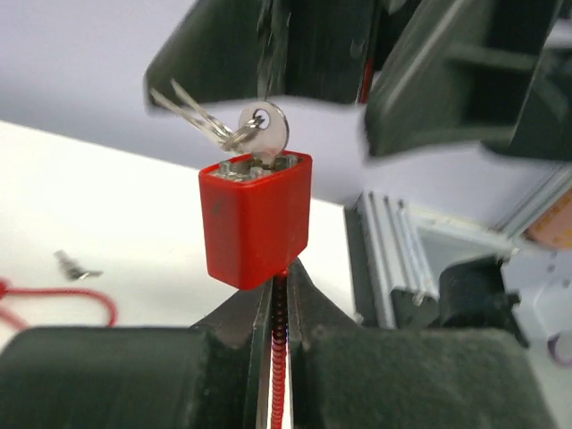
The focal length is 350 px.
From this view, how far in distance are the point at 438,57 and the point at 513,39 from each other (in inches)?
2.14

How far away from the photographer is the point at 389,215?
60.7cm

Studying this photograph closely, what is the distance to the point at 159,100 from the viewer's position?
0.11m

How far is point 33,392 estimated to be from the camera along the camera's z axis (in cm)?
3.0

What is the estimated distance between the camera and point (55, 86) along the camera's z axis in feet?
1.71

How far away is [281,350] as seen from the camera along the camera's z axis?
0.12 metres

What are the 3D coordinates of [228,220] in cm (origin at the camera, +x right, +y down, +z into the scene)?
(-1.4, 0.0, 8.3)

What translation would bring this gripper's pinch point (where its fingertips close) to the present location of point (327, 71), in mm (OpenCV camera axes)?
(21, -83, 1)

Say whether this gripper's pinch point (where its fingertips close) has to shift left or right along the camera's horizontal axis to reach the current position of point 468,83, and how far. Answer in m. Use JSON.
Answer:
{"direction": "right", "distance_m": 0.055}

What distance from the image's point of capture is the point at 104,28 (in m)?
0.47

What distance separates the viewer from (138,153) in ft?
1.94

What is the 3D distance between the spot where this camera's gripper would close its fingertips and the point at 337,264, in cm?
35.0

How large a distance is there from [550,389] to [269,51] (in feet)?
1.72

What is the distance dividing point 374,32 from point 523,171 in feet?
1.91

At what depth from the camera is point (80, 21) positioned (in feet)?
1.52

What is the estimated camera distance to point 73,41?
479mm

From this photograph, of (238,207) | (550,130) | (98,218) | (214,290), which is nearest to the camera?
(238,207)

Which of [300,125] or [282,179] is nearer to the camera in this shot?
[282,179]

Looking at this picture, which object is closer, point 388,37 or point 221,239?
point 221,239

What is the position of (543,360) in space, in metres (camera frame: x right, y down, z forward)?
(0.343, 0.189, 0.460)

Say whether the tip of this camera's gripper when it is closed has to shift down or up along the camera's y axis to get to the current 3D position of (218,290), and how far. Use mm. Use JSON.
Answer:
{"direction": "down", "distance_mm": 64}

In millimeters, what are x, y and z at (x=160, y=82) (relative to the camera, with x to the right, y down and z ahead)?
(-40, -43, 108)

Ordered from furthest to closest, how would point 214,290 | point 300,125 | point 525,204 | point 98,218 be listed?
point 525,204 > point 300,125 > point 98,218 > point 214,290

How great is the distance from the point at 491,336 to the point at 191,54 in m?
0.12

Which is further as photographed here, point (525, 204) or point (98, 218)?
point (525, 204)

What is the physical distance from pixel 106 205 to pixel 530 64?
462 millimetres

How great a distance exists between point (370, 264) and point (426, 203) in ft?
0.68
